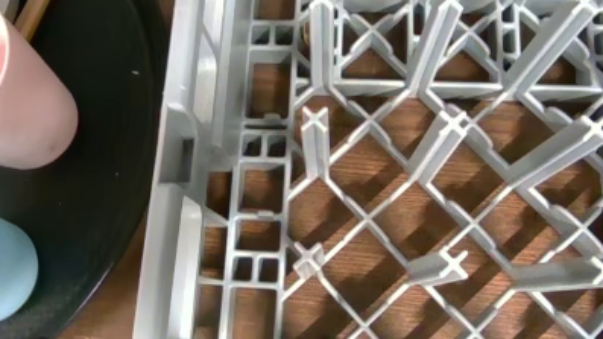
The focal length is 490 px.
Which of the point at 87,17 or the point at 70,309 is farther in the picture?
the point at 87,17

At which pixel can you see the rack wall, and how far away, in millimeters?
[186, 218], 213 millimeters

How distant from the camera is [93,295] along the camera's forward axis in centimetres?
25.6

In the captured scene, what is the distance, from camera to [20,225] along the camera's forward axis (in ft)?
0.95

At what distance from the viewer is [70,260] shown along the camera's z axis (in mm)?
282

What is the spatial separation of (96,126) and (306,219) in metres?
0.14

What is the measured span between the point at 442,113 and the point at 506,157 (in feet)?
0.35

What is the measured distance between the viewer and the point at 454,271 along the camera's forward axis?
186 mm

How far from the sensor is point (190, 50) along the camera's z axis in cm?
21.0

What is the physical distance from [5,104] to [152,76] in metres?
0.10

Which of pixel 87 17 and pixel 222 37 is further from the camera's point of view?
pixel 87 17

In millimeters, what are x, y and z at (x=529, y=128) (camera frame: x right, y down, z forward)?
(132, -24, 289)

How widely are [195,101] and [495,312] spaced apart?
0.610 feet

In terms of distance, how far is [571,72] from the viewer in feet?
0.97

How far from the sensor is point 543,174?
24.6 centimetres

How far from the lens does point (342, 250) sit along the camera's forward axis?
0.28 meters

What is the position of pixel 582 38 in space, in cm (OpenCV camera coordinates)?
(16.6, -7.7, 29.5)
